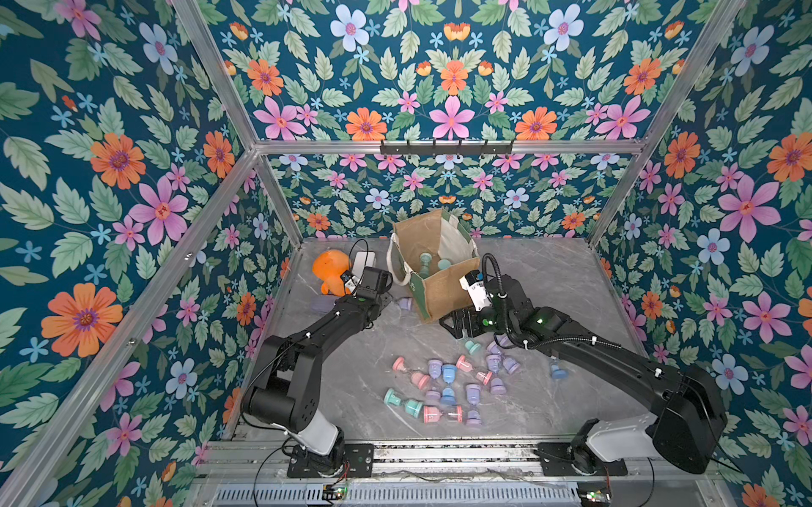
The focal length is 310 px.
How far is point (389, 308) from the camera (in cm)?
103.2
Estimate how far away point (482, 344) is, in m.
0.94
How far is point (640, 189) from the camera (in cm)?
100.4
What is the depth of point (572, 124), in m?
0.91
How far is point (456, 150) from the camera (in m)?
0.93
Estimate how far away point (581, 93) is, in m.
0.85
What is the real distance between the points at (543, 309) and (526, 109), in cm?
59.7
